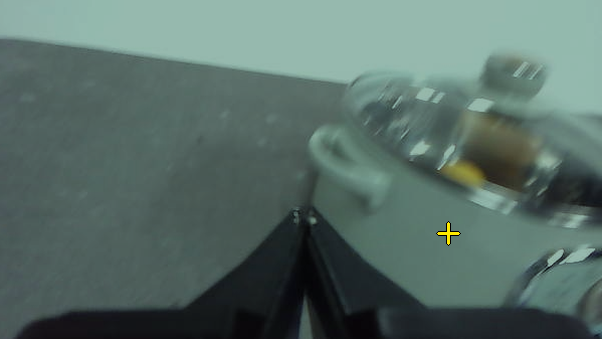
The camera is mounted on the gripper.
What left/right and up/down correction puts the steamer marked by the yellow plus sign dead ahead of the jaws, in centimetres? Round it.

right by 9, down by 9

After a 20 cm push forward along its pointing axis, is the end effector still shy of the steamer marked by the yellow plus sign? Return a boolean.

False

